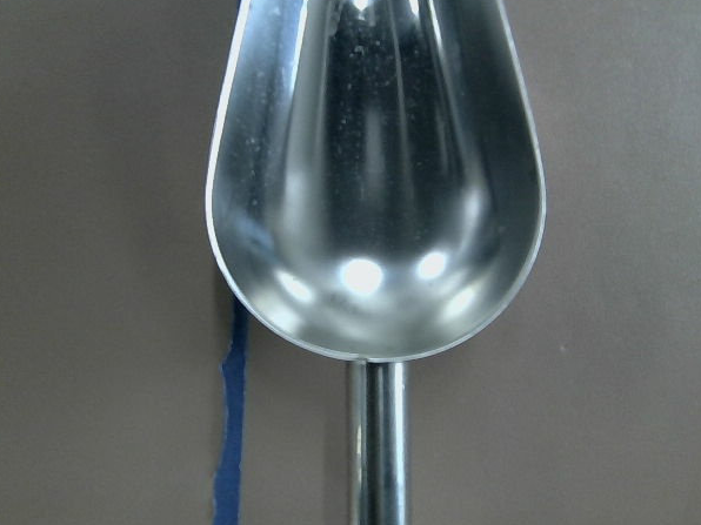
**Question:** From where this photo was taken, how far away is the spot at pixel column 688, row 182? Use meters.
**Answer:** 0.200 meters

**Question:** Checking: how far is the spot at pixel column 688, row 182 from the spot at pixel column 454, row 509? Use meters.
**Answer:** 0.150 meters

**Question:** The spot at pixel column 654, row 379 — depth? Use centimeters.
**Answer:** 20.5 centimeters

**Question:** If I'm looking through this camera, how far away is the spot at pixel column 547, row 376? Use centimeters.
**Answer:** 20.4 centimeters

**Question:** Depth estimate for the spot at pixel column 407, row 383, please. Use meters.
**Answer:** 0.200 meters

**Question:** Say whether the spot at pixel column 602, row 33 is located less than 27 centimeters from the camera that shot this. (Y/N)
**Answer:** Y

